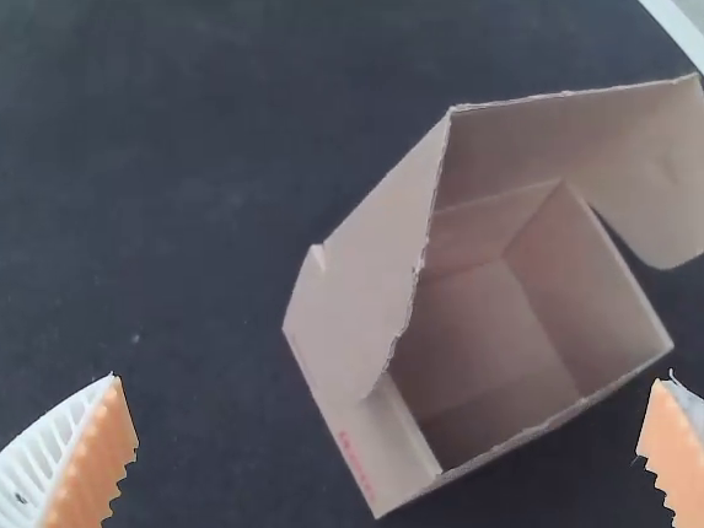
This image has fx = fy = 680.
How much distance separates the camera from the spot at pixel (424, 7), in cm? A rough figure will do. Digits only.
62
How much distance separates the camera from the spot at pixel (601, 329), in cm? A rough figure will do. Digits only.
40
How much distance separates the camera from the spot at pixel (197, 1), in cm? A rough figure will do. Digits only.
55
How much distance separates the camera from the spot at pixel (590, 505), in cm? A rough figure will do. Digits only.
39
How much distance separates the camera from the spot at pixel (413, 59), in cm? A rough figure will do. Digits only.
57
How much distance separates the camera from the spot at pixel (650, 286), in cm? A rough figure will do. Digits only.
51
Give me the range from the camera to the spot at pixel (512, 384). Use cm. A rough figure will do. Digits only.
42
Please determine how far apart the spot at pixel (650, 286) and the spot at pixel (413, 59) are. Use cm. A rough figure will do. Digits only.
28
